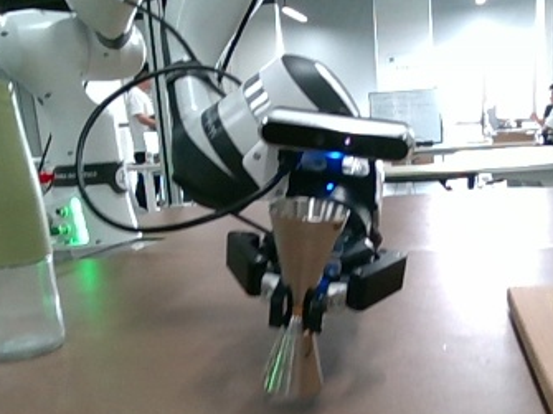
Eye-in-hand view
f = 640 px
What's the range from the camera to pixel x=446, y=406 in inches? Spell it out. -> fifteen inches
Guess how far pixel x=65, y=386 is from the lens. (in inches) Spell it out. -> nineteen inches
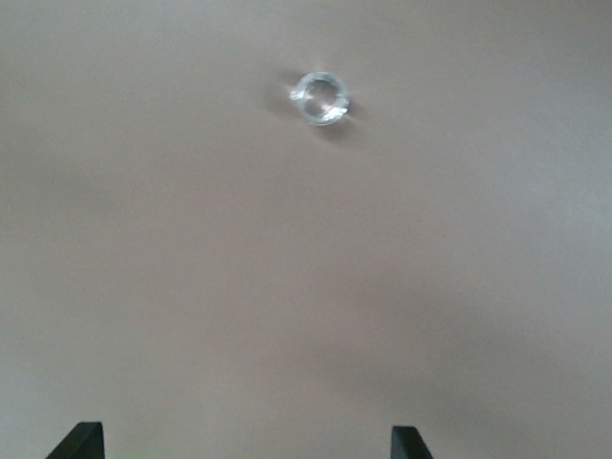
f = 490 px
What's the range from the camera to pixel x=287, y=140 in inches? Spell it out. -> twenty-one inches
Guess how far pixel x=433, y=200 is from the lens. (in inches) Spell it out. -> twenty-one inches
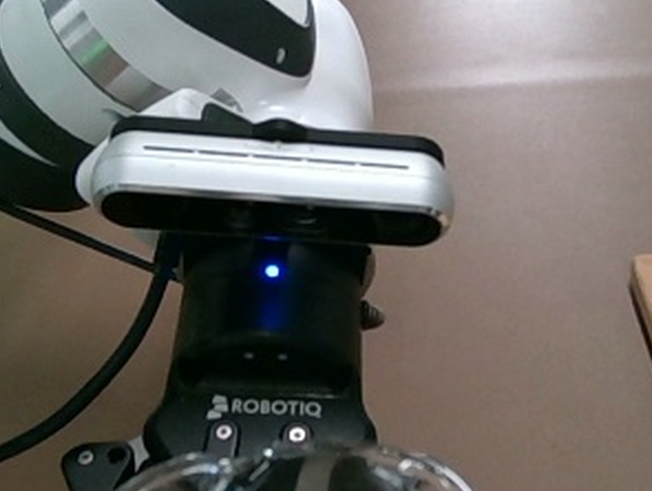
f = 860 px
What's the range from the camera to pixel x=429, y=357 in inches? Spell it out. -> nineteen inches
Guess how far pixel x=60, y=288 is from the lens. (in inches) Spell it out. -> twenty-three inches
